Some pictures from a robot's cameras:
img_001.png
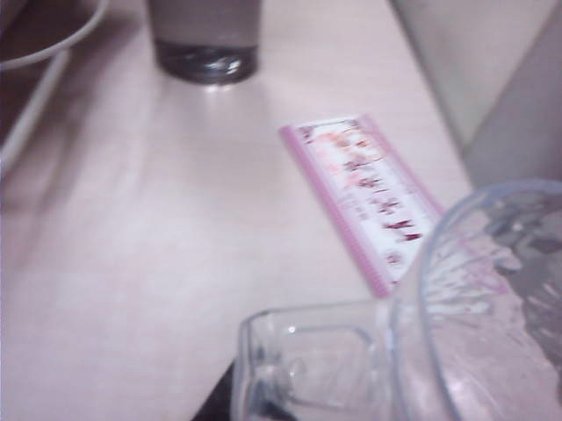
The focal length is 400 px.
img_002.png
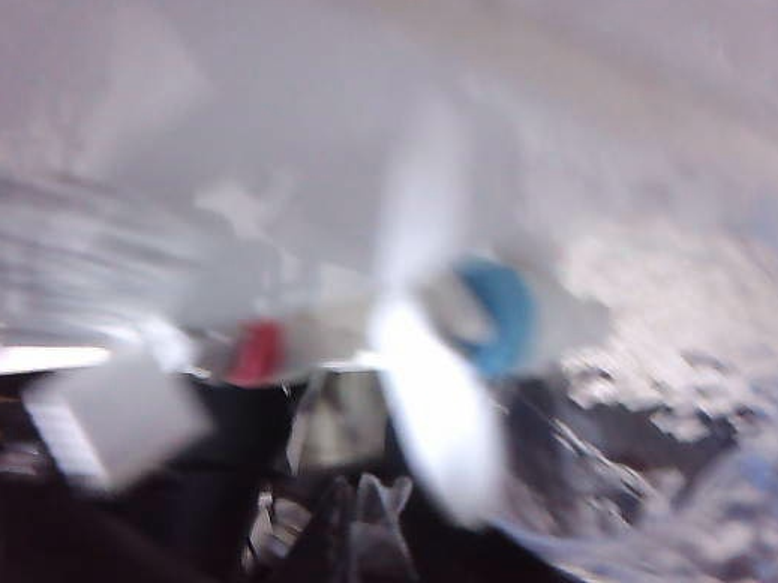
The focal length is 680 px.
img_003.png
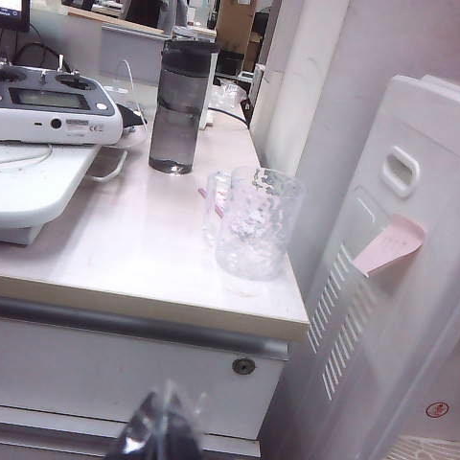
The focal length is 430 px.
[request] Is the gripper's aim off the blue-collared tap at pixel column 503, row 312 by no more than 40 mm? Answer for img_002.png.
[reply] yes
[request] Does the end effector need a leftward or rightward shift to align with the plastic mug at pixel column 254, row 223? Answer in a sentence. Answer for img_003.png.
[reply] Relative to the end effector, the plastic mug at pixel column 254, row 223 falls on the right.
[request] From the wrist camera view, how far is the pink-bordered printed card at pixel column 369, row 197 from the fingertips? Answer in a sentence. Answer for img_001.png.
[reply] The Euclidean distance from the gripper fingertips to the pink-bordered printed card at pixel column 369, row 197 is 134 mm.
